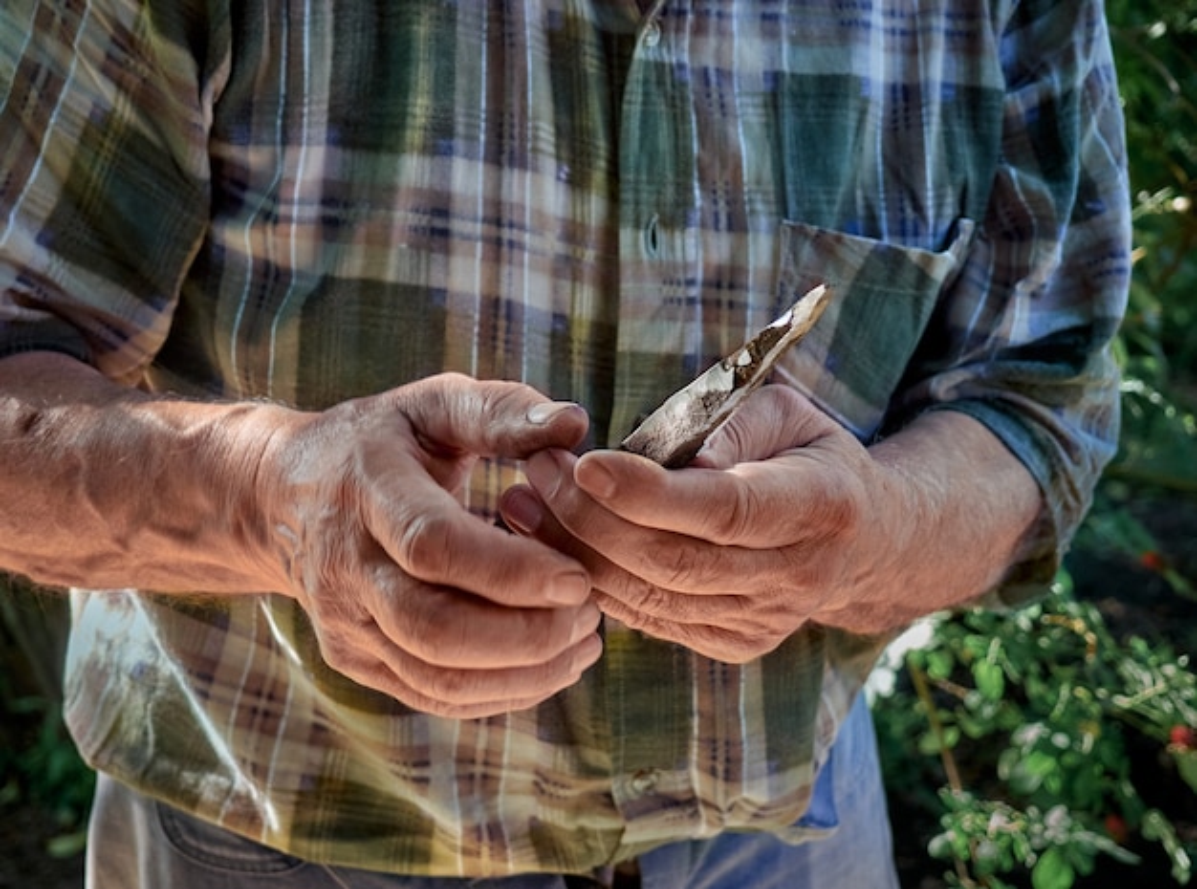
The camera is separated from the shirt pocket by 83.2 centimeters.
